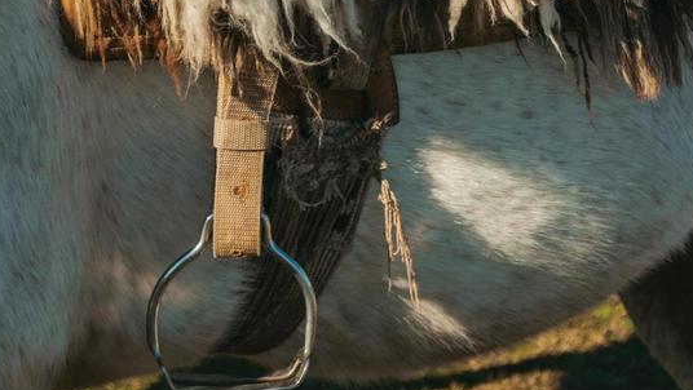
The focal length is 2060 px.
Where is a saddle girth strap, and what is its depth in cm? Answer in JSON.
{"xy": [294, 185], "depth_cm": 180.5}
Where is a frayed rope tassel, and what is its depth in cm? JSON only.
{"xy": [397, 240], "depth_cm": 182.6}
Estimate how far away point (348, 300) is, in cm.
189.3
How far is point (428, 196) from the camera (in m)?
1.854
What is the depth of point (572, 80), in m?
1.893
